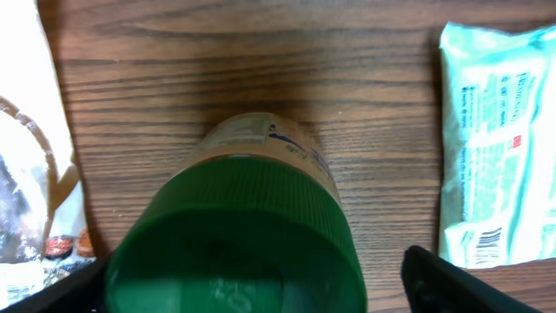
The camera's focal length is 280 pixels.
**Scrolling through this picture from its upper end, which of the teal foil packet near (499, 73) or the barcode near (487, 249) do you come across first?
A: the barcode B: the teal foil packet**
B: the teal foil packet

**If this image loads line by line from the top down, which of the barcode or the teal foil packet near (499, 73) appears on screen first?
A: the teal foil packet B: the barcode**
A: the teal foil packet

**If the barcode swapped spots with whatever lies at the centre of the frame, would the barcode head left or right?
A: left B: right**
A: left

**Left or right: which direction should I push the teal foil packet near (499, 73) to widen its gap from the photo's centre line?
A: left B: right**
B: right

